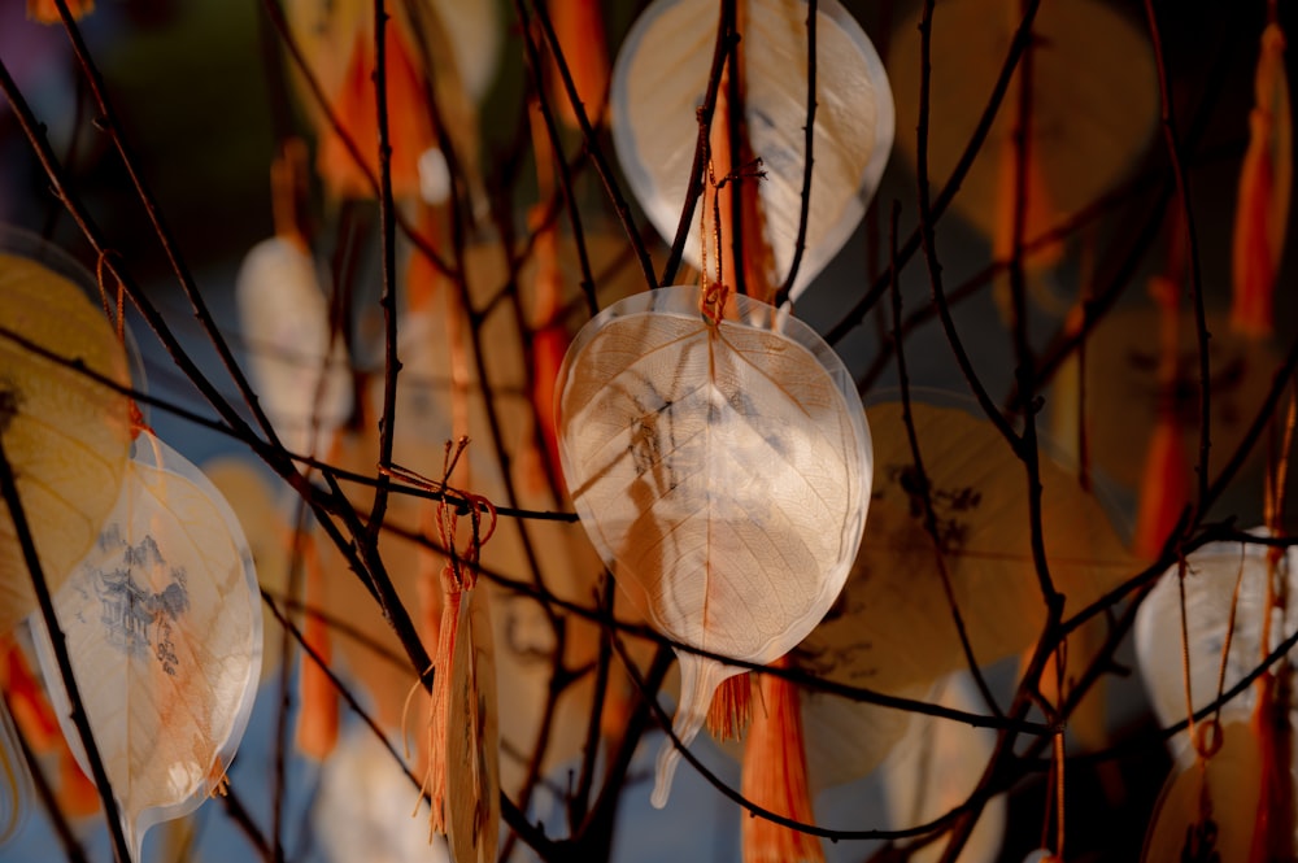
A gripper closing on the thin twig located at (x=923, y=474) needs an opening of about 0.1 inches.
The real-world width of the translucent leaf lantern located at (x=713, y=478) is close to 3.2 inches.
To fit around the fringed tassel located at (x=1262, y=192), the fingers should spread 0.7 inches.
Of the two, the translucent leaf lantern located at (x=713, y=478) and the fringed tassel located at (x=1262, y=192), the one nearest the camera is the translucent leaf lantern.
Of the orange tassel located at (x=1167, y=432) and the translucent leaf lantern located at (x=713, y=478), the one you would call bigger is the translucent leaf lantern.
